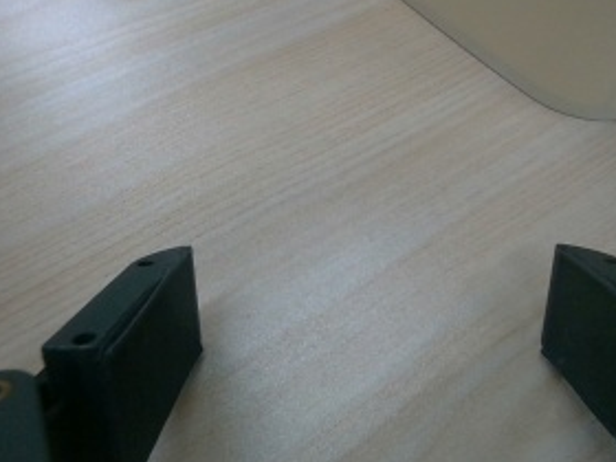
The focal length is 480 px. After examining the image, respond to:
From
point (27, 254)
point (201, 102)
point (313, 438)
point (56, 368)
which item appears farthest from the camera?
point (201, 102)

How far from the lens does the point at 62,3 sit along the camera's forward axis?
0.17 m

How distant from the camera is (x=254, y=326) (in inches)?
4.18

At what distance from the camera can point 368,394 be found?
9.8 centimetres

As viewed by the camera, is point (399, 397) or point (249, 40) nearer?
point (399, 397)

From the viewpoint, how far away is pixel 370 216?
0.12 meters

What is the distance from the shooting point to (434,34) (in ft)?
0.51

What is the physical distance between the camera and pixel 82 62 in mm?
152

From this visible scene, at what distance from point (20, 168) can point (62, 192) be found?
16 mm

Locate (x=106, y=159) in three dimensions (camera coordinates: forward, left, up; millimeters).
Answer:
(132, 54, 19)

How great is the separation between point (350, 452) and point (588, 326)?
0.163ft

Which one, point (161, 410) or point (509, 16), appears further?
point (509, 16)

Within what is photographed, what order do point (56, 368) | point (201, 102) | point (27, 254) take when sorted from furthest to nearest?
point (201, 102) > point (27, 254) > point (56, 368)

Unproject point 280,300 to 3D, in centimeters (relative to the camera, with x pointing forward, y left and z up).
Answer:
(10.9, 0.6, -1.6)

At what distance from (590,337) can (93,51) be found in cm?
15.7

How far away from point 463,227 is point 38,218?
10.6 centimetres

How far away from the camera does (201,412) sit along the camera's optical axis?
3.83 inches

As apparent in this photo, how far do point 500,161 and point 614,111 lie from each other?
1.44 inches

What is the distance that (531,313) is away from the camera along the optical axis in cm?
10.5

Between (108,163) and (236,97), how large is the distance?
4.0cm

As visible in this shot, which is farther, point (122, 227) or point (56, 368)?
point (122, 227)

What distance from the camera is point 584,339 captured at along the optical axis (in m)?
0.08

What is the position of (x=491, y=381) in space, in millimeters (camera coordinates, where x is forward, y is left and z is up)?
(98, -39, -32)
